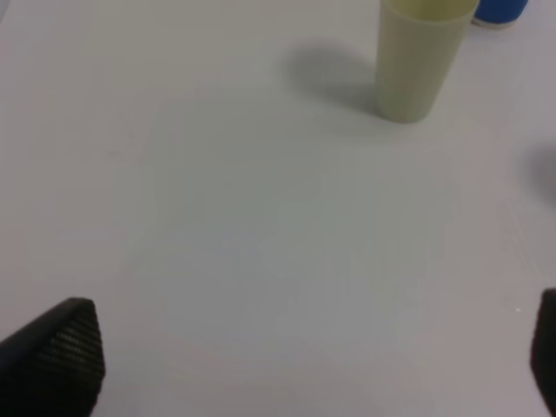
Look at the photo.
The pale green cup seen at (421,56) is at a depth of 0.378 metres.
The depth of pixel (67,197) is 0.406 metres.
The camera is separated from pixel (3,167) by 0.424 metres.
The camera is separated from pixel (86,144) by 0.440 metres.
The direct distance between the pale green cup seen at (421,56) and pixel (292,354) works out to 0.225 metres.
